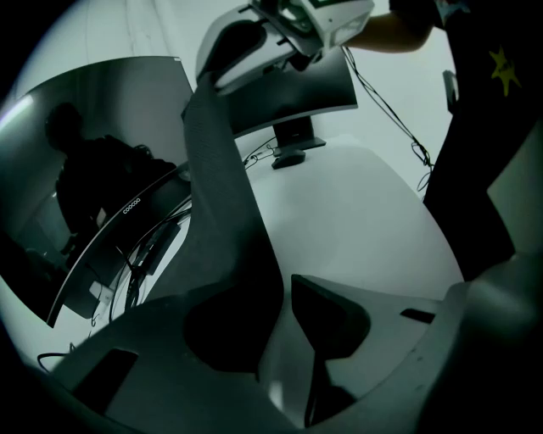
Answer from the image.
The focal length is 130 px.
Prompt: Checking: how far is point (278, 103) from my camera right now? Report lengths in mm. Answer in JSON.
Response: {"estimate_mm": 387}

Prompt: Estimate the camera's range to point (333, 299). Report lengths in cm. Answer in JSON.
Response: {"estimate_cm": 6.3}

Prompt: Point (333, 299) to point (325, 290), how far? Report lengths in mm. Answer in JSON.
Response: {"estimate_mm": 16}

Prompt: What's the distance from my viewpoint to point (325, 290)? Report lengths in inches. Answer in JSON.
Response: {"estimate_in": 3.1}

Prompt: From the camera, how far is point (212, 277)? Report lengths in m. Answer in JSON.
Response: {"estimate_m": 0.137}

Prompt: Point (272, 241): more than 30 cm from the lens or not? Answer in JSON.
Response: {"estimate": false}

